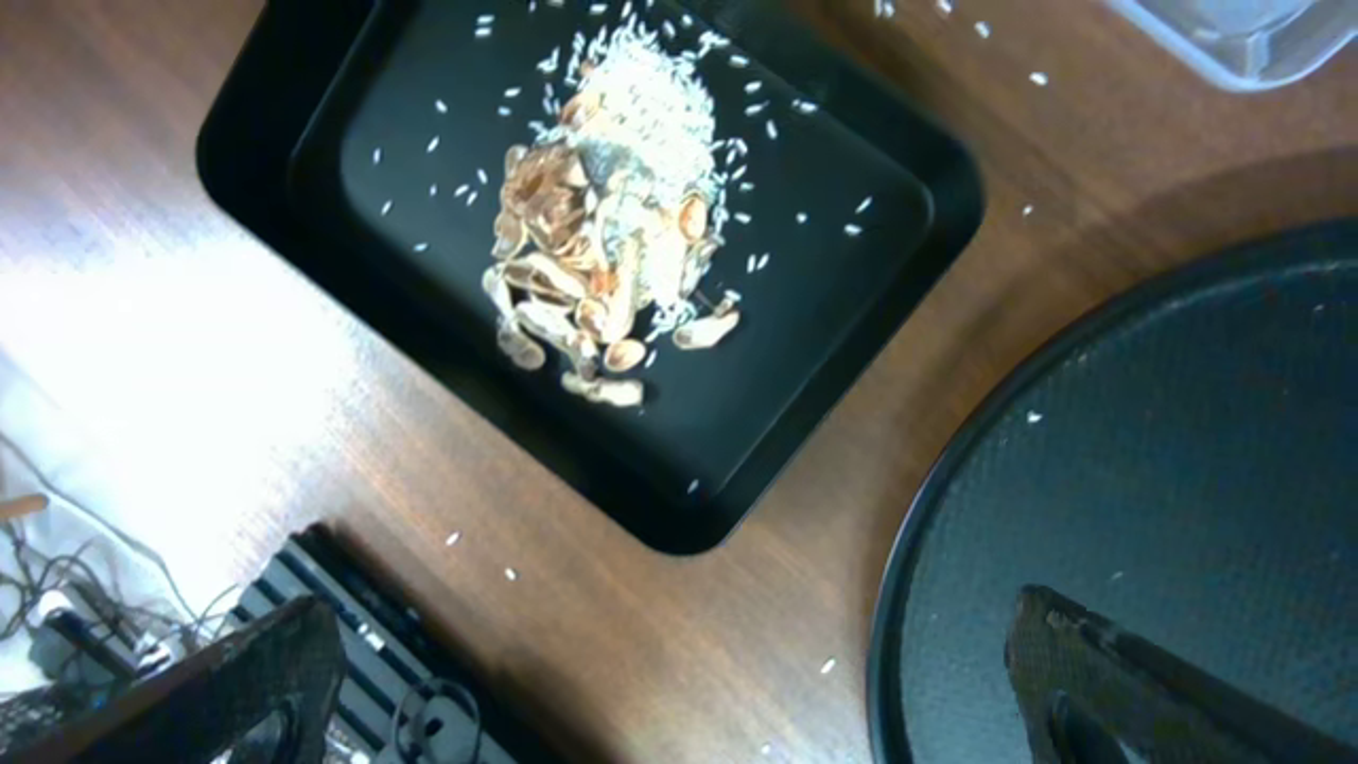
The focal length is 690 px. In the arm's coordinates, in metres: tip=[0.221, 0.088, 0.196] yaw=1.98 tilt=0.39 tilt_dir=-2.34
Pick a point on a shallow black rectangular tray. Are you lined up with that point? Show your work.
Shallow black rectangular tray: pixel (849, 300)
Going straight down, the gripper lands at: (753, 415)
Gap right in the picture: about 0.039 m
Gap up in the picture: about 0.049 m
Picture right, in the arm's axes = (cos(yaw), sin(yaw)) = (cos(1.98), sin(1.98)) = (-0.398, 0.917)
Picture up, in the arm's axes = (-sin(yaw), cos(yaw)) = (-0.917, -0.398)
Move = gap right * picture right + gap up * picture up = 0.039 * (-0.398, 0.917) + 0.049 * (-0.917, -0.398) = (-0.060, 0.016) m
New position = tip + move = (0.221, 0.088) + (-0.060, 0.016) = (0.161, 0.104) m
Distance to move = sqrt((-0.060)^2 + 0.016^2) = 0.062 m
Lined up (within 0.02 m)? 0.062 >= 0.02, so no
